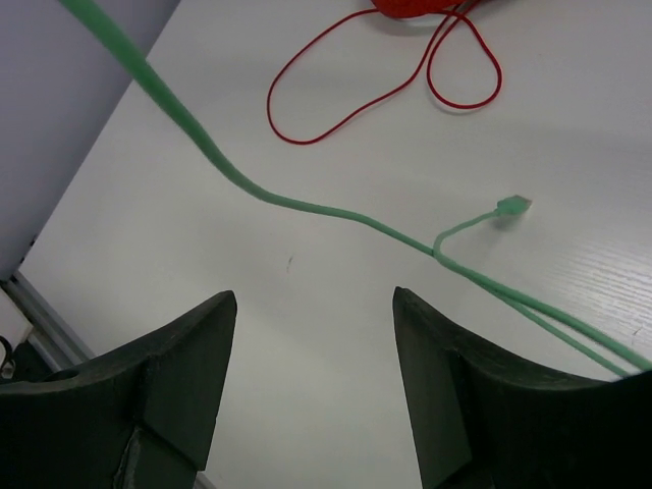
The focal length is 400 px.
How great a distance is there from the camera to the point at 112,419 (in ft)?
0.217

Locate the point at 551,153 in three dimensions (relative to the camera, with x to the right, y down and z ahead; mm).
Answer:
(158, -67, 282)

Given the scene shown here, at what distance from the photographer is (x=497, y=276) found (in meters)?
0.271

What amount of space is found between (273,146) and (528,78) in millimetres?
237

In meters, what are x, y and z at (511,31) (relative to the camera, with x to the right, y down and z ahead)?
(0.153, -0.180, 0.330)

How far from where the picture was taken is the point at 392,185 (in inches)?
13.12

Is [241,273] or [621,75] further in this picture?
[241,273]

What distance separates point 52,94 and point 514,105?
627 millimetres

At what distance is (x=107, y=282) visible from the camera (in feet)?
1.535

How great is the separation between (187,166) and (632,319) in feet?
1.431

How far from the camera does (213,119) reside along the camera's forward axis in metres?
0.477

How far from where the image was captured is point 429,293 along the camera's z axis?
289mm

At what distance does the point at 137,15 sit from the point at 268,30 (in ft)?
0.979

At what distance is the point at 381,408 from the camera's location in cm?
27.8

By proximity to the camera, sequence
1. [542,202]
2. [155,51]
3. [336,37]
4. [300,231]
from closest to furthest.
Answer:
[542,202]
[300,231]
[336,37]
[155,51]

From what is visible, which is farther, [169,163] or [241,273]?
[169,163]

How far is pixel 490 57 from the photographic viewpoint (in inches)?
12.98
